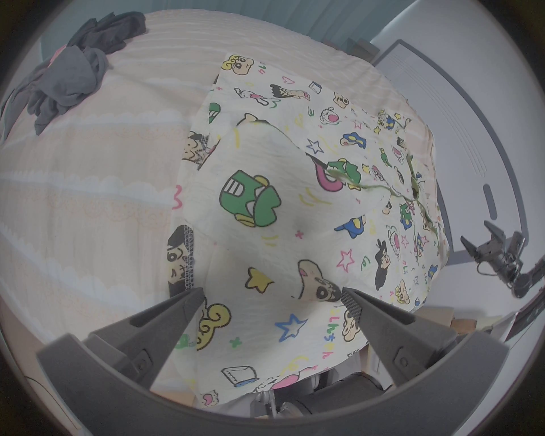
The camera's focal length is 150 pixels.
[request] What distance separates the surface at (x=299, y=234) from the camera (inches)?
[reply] Looks like 4.8 inches.
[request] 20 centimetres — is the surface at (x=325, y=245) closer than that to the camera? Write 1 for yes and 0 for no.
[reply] 1
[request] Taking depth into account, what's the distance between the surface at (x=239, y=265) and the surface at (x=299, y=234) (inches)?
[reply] About 2.1 inches.
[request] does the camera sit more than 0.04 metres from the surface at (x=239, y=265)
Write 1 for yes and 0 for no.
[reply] 1
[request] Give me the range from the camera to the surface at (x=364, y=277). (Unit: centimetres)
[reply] Depth: 13.9 centimetres.
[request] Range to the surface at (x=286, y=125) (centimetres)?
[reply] 15.4 centimetres, roughly.
